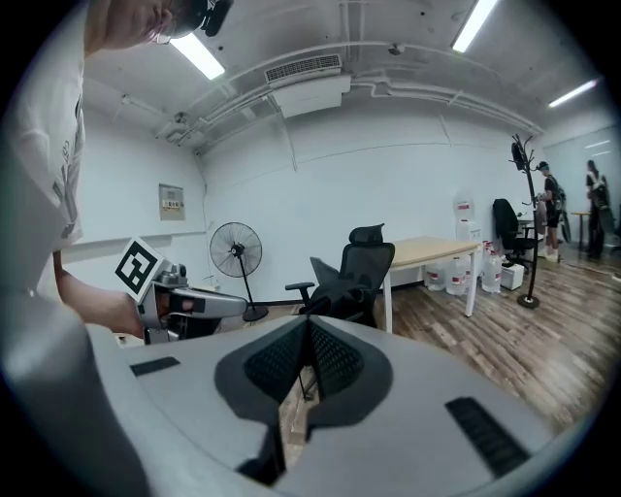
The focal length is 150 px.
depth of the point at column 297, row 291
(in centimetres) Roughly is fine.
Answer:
~226 centimetres
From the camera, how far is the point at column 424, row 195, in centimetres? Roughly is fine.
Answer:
~175 centimetres
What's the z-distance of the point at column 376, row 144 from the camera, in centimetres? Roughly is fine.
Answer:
~178 centimetres
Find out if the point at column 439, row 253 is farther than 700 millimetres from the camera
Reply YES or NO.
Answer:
YES
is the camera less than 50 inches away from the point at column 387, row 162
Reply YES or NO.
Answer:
NO
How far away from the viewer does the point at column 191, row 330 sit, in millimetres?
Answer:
~165 millimetres
